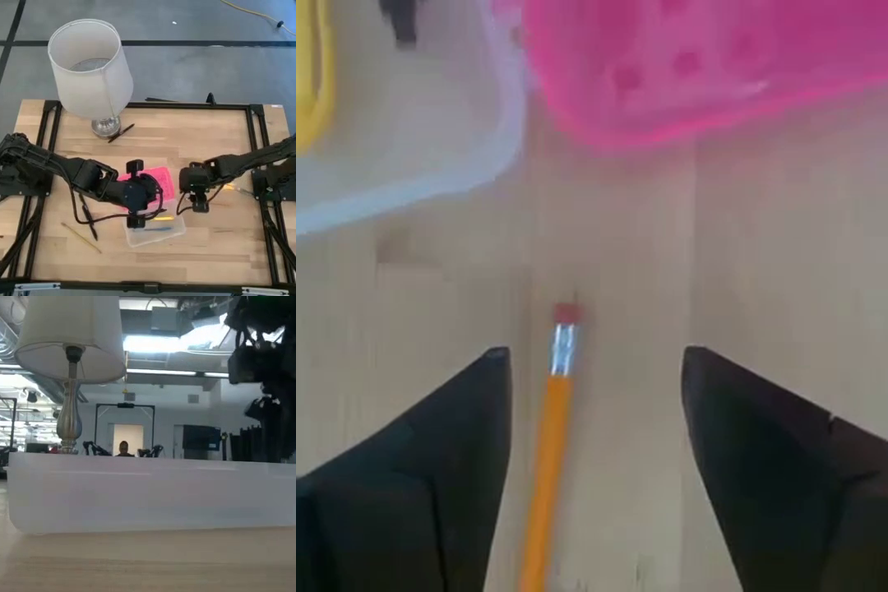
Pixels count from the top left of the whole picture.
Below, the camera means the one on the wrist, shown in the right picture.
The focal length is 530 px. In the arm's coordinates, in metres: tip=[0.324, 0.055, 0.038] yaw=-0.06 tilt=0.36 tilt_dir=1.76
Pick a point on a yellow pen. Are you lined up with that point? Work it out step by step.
Yellow pen: pixel (298, 69)
Going straight down, the gripper lands at: (597, 356)
Gap right in the picture ≈ -0.079 m
Gap up in the picture ≈ 0.078 m
Picture right, in the arm's axes = (cos(yaw), sin(yaw)) = (cos(-0.06), sin(-0.06)) = (0.998, -0.060)
Picture up, in the arm's axes = (-sin(yaw), cos(yaw)) = (0.060, 0.998)
Move = gap right × picture right + gap up × picture up = -0.079 × (0.998, -0.060) + 0.078 × (0.060, 0.998) = (-0.074, 0.083) m
Target = tip + move = (0.324, 0.055) + (-0.074, 0.083) = (0.250, 0.138) m
Distance to move = √((-0.074)² + 0.083²) = 0.111 m
Lined up (within 0.02 m)? 0.111 ≥ 0.02, so no
